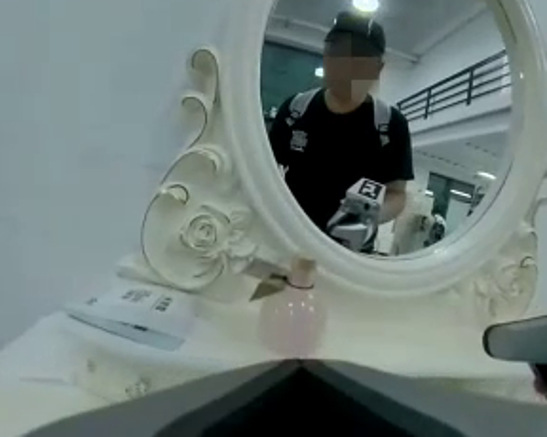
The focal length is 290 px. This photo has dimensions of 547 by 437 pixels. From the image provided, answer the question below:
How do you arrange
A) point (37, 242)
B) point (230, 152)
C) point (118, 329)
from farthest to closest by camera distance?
1. point (37, 242)
2. point (230, 152)
3. point (118, 329)

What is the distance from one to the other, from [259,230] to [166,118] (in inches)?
7.73

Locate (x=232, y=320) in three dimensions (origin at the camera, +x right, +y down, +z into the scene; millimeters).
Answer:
(-50, 123, 335)

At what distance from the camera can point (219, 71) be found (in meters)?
0.328

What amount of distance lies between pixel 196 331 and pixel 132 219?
18.9cm

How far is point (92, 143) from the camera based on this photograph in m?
0.375

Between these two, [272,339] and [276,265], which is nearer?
[272,339]

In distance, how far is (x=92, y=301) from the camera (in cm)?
29.4

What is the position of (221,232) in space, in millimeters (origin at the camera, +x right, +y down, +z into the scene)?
(-65, 18, 353)

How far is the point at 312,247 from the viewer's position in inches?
14.23

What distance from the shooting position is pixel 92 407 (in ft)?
0.802

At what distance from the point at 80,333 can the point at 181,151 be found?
0.775 ft

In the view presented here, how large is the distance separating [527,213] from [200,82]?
21.49 inches

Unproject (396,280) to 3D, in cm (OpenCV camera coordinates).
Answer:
(17.2, 8.8, 37.7)

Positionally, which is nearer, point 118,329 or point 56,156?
point 118,329

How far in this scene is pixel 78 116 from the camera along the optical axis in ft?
1.213

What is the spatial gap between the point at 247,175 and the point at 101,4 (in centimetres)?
36.3

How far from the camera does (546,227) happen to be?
392mm

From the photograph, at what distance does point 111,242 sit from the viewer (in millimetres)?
387

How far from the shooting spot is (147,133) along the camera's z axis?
37.2cm

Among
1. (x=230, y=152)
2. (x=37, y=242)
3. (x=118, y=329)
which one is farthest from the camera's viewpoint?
(x=37, y=242)

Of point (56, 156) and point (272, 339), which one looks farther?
point (56, 156)

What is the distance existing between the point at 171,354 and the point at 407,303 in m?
0.328
